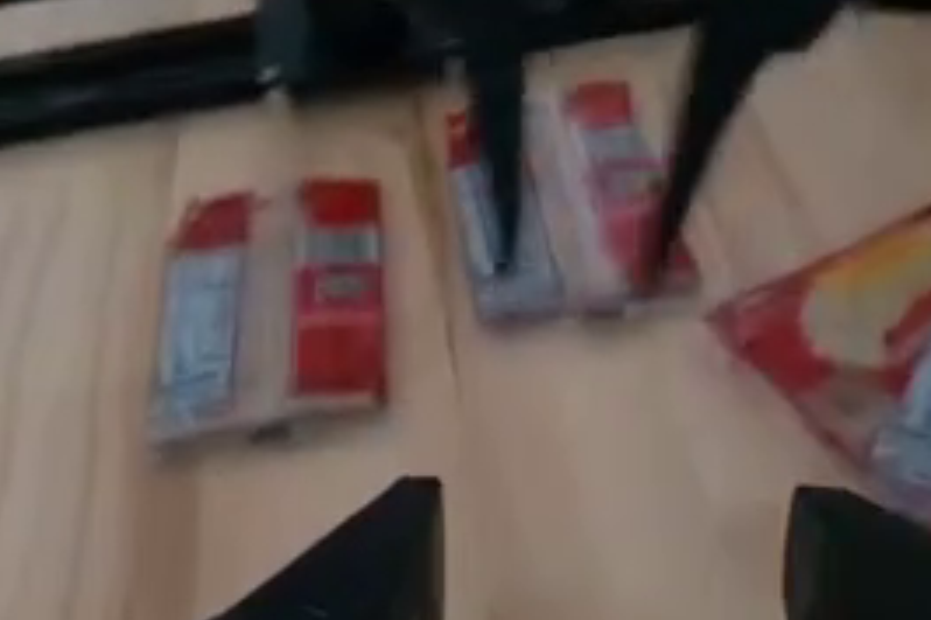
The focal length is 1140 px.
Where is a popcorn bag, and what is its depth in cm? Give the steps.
Position in the image: (278, 317)
Edges: (163, 315), (383, 303)
Apparent size = sqrt((383 - 163)^2 + (315 - 303)^2) = 220 px
True size ≈ 10.4 cm
Distance from the camera = focal length * true size / apparent size = 1140 * 10.4 / 220 = 53.9 cm
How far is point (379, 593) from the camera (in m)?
0.078
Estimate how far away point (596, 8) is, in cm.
68.0
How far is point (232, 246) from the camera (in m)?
0.560
